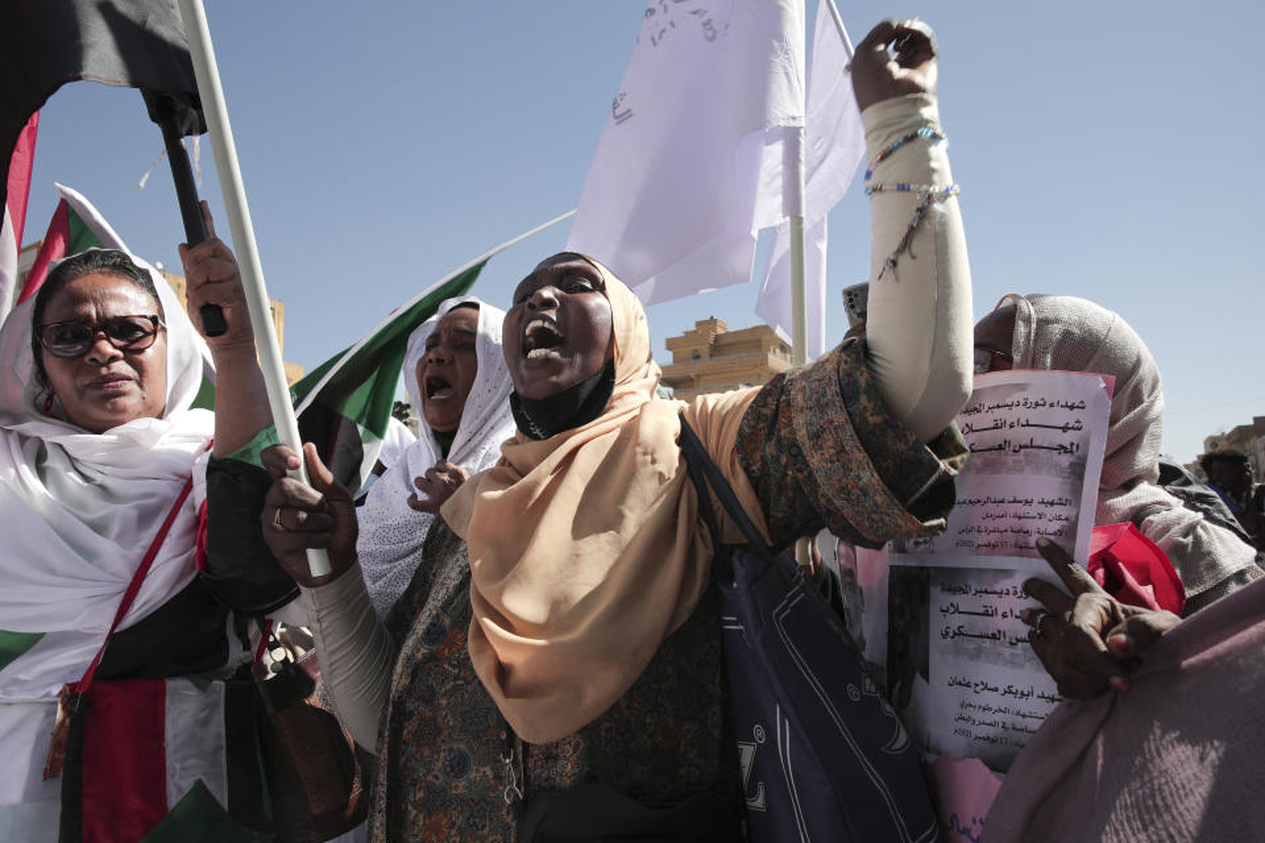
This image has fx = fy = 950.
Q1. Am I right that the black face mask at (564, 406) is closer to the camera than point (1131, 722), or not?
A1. No

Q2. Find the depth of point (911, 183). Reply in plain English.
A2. Point (911, 183) sits 83.5 centimeters from the camera.

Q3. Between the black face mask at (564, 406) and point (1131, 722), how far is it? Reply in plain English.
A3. Measured point to point, point (1131, 722) and the black face mask at (564, 406) are 64.5 centimeters apart.

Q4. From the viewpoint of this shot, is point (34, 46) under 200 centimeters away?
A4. Yes

